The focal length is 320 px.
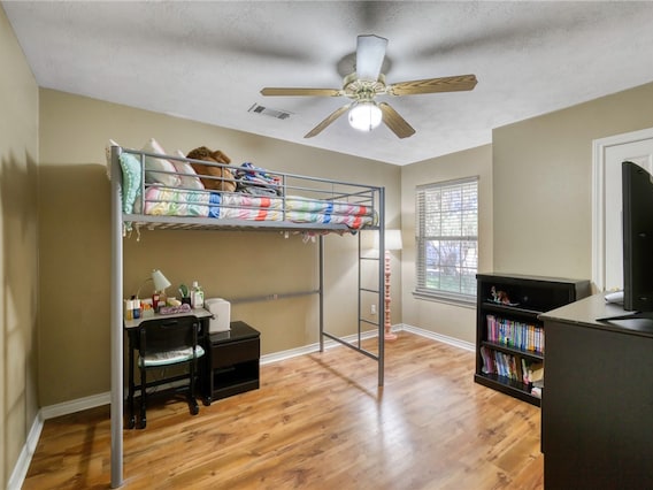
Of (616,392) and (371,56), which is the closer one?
(616,392)

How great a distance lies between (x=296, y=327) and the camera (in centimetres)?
367

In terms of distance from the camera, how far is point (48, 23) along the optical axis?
5.60 ft

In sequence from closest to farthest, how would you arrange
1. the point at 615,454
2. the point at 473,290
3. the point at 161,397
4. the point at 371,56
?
the point at 615,454 < the point at 371,56 < the point at 161,397 < the point at 473,290

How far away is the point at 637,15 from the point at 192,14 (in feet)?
7.45

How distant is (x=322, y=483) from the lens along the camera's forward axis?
1765 mm

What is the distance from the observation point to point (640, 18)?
5.36 ft

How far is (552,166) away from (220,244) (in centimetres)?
318

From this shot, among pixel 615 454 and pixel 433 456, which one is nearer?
pixel 615 454

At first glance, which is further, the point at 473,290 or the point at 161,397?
the point at 473,290

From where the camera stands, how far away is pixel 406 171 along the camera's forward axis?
461 centimetres

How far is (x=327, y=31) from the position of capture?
1736 mm

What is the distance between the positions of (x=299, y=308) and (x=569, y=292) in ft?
8.41

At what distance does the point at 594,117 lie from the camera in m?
2.60

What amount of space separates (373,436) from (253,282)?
1857 mm

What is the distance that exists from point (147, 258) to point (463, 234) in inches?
137

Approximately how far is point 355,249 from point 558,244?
7.06 feet

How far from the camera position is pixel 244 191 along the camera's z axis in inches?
94.9

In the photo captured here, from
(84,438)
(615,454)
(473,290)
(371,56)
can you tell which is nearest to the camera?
(615,454)

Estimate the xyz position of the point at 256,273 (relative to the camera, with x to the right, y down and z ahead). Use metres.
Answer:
(-0.73, 0.30, 3.39)

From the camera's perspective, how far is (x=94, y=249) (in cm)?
259

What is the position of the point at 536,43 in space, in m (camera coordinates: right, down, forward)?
(1.22, -1.17, 1.83)

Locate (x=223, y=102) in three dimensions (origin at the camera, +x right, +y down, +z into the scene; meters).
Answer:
(-0.85, -1.17, 2.65)
